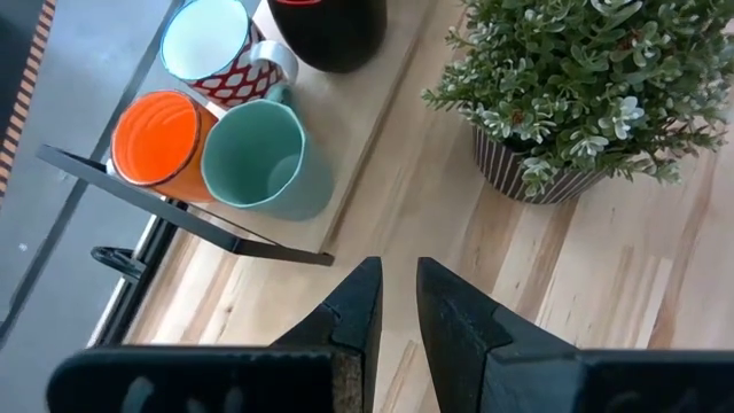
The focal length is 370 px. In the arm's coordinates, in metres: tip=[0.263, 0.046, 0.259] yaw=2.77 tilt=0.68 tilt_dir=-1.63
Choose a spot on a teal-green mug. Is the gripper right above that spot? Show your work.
Teal-green mug: pixel (258, 155)
Spot straight below the gripper: (449, 306)
Offset right in the picture ≈ -0.160 m
Offset up in the picture ≈ 0.134 m
Picture right, in the arm's axes = (cos(yaw), sin(yaw)) = (cos(2.77), sin(2.77)) = (-0.932, 0.363)
Picture up, in the arm's axes = (-sin(yaw), cos(yaw)) = (-0.363, -0.932)
Move = offset right × picture right + offset up × picture up = -0.160 × (-0.932, 0.363) + 0.134 × (-0.363, -0.932) = (0.100, -0.183) m
Target = tip + move = (0.263, 0.046) + (0.100, -0.183) = (0.363, -0.137) m
Distance to move = √(0.100² + (-0.183)²) = 0.209 m
Lined up (within 0.02 m)? 0.209 ≥ 0.02, so no
